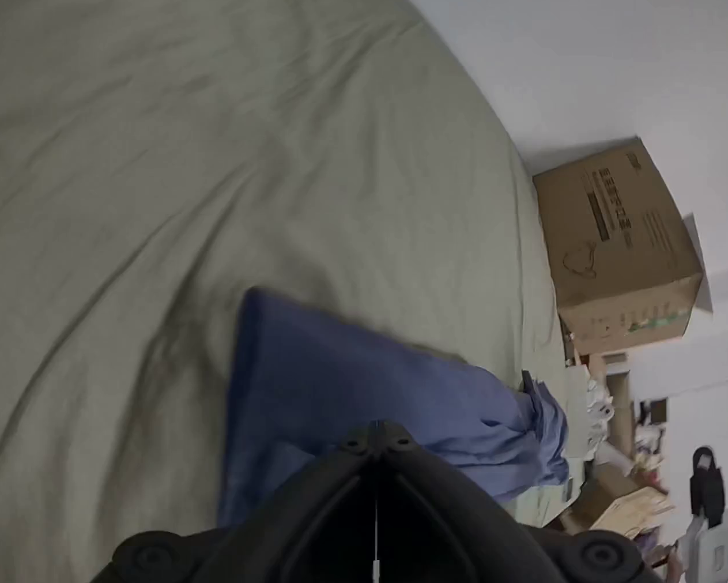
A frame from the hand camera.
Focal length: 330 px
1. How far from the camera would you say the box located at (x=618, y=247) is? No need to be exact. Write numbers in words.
Eighty-two centimetres.
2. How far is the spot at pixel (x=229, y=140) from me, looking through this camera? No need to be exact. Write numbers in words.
Nineteen centimetres.
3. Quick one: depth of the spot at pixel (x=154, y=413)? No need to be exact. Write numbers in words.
Thirteen centimetres.
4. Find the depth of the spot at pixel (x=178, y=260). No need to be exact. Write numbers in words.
Fifteen centimetres.
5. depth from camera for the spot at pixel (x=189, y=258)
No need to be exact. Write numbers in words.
Sixteen centimetres.
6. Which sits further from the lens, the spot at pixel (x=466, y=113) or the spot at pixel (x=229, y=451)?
The spot at pixel (x=466, y=113).
